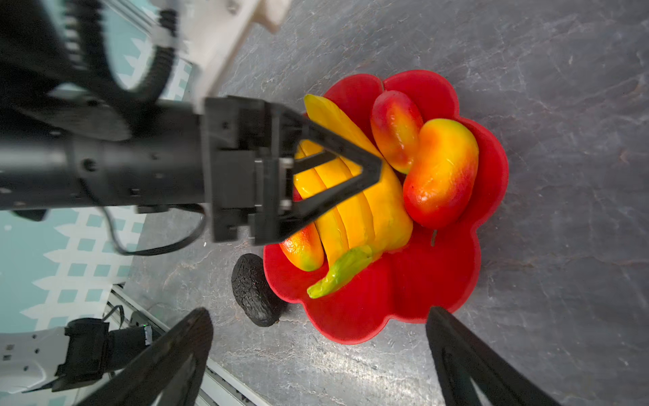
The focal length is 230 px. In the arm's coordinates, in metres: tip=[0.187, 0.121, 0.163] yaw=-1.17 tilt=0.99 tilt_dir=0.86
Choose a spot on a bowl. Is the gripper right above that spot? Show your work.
Bowl: pixel (439, 281)
Spot straight below the gripper: (396, 308)
Error right in the picture ≈ 0.033 m
Error up in the picture ≈ 0.019 m
Picture right, in the arm's axes = (cos(yaw), sin(yaw)) = (cos(-1.17), sin(-1.17)) = (0.390, -0.921)
Picture up, in the arm's axes = (-sin(yaw), cos(yaw)) = (0.921, 0.390)
Move = error right × picture right + error up × picture up = 0.033 × (0.390, -0.921) + 0.019 × (0.921, 0.390) = (0.030, -0.023) m
Target = tip + move = (0.187, 0.121) + (0.030, -0.023) = (0.217, 0.098) m
Length of the move = √(0.030² + (-0.023)²) = 0.038 m
Lined up (within 0.02 m)? 0.038 ≥ 0.02, so no
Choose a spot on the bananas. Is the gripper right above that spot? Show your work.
Bananas: pixel (357, 220)
Spot straight below the gripper: (396, 308)
Error right in the picture ≈ -0.027 m
Error up in the picture ≈ 0.071 m
Picture right, in the arm's axes = (cos(yaw), sin(yaw)) = (cos(-1.17), sin(-1.17)) = (0.390, -0.921)
Picture up, in the arm's axes = (-sin(yaw), cos(yaw)) = (0.921, 0.390)
Move = error right × picture right + error up × picture up = -0.027 × (0.390, -0.921) + 0.071 × (0.921, 0.390) = (0.055, 0.053) m
Target = tip + move = (0.187, 0.121) + (0.055, 0.053) = (0.242, 0.174) m
Length of the move = √(0.055² + 0.053²) = 0.076 m
Lined up (within 0.02 m)? 0.076 ≥ 0.02, so no
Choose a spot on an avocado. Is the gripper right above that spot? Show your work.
Avocado: pixel (255, 291)
Spot straight below the gripper: (396, 308)
Error right in the picture ≈ -0.167 m
Error up in the picture ≈ 0.013 m
Picture right, in the arm's axes = (cos(yaw), sin(yaw)) = (cos(-1.17), sin(-1.17)) = (0.390, -0.921)
Picture up, in the arm's axes = (-sin(yaw), cos(yaw)) = (0.921, 0.390)
Move = error right × picture right + error up × picture up = -0.167 × (0.390, -0.921) + 0.013 × (0.921, 0.390) = (-0.053, 0.159) m
Target = tip + move = (0.187, 0.121) + (-0.053, 0.159) = (0.134, 0.280) m
Length of the move = √((-0.053)² + 0.159²) = 0.168 m
Lined up (within 0.02 m)? 0.168 ≥ 0.02, so no
